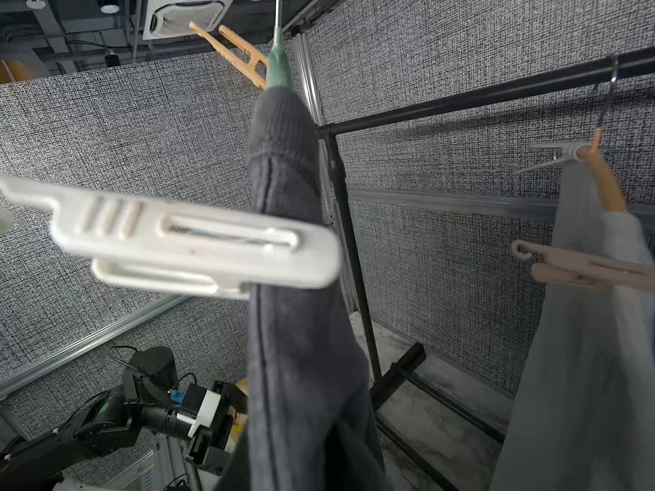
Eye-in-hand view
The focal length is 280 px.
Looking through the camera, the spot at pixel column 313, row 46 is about 814 mm away.
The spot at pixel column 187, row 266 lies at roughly 61 mm from the camera.
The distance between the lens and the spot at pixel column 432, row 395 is 788 mm.
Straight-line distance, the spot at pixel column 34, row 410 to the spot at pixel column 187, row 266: 918 mm.
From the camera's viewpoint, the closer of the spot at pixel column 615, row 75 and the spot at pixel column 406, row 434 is the spot at pixel column 615, row 75.
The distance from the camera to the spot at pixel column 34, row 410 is 574 mm.
